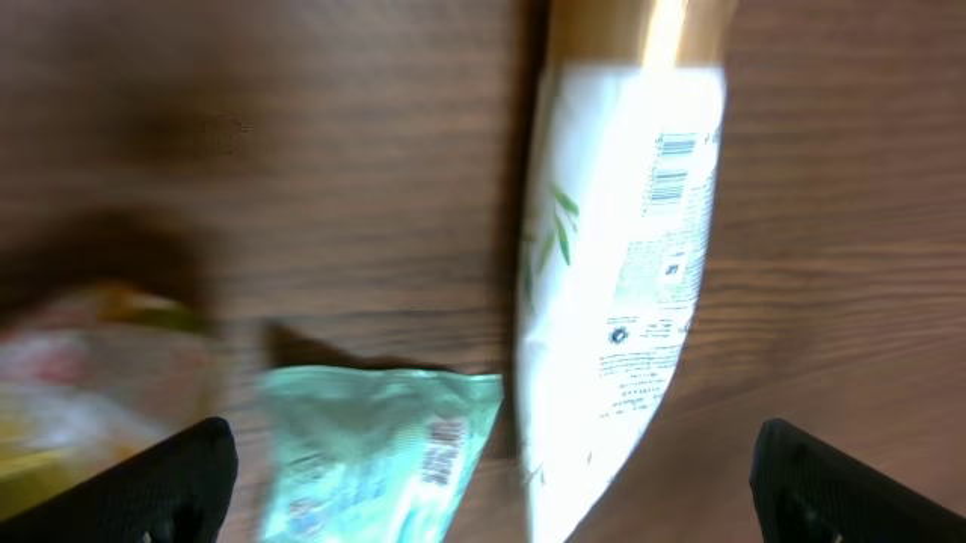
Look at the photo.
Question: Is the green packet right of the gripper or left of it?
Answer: left

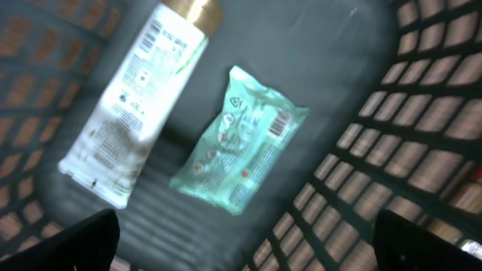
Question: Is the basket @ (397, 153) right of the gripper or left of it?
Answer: right

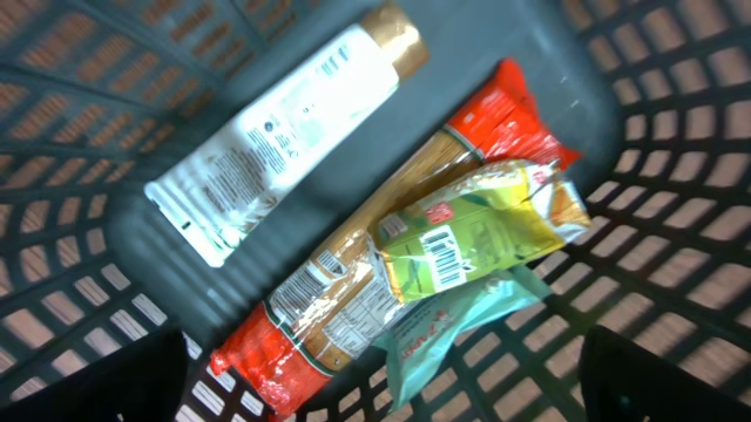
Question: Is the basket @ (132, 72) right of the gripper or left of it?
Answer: left

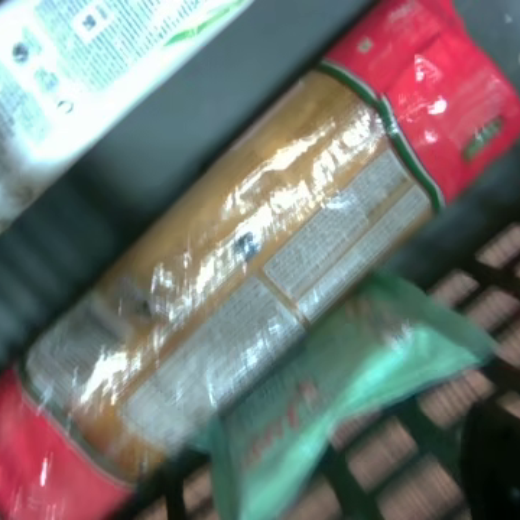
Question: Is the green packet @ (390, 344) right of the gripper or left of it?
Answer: right

